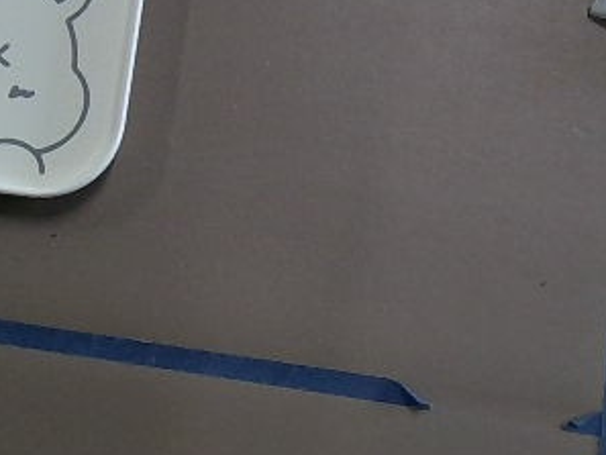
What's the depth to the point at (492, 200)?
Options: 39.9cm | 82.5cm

39.9cm

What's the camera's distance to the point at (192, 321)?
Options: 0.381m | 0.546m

0.381m

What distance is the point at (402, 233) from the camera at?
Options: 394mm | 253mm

394mm

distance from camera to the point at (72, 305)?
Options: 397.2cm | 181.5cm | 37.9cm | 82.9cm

37.9cm

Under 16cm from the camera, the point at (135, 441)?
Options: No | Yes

No

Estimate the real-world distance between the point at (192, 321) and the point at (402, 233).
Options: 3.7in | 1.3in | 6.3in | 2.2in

3.7in

